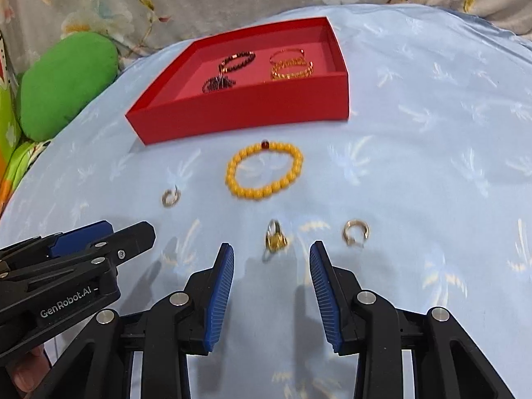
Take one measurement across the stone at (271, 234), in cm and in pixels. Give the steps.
Physical size: about 2.1 cm
Endpoints: (268, 224), (278, 251)
Size in pixels = sqrt((278 - 268)^2 + (251 - 224)^2) = 29 px
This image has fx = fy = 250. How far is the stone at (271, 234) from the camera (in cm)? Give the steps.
Distance from the camera = focal length * physical size / size in pixels = 250 * 2.1 / 29 = 18.1 cm
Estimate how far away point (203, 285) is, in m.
0.09
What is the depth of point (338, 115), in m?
0.23
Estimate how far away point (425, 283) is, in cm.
12.6
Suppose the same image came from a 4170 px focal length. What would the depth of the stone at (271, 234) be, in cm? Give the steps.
Distance from the camera = focal length * physical size / size in pixels = 4170 * 2.1 / 29 = 302.0 cm
